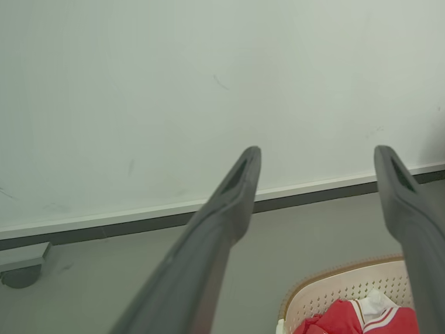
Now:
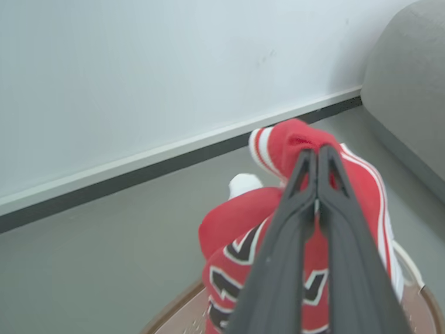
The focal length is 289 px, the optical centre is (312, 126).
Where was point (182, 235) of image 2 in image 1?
[292, 253]
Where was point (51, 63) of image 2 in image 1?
[245, 122]
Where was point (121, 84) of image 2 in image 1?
[276, 139]
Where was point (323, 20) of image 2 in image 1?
[417, 106]
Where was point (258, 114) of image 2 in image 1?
[358, 173]
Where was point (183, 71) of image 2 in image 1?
[313, 135]
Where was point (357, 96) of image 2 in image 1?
[444, 170]
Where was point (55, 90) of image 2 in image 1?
[241, 138]
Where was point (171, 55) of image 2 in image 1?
[308, 124]
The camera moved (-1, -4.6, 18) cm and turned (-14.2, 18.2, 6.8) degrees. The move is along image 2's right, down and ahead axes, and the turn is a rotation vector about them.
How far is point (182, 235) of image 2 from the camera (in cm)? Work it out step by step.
Same point in image 1: (292, 253)
Lens distortion: small
Without the rotation = (292, 253) rotated by (14.2, -18.2, -6.8) degrees = (211, 186)
Parallax in y = 186 - 235 = -49 px
Pixels from centre = 186 - 126 = 60 px
Depth = (focal length * move down - pixels from centre * move ahead) / parallax = (289 * (-4.6) - 60 * 18) / (-49) = (-1329.4 - 1080) / (-49) = -2409.4 / (-49) = 49.2 cm
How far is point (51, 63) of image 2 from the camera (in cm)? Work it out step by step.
Same point in image 1: (245, 122)
Lens distortion: too large to triangulate
Estimated depth ~ 35.2 cm
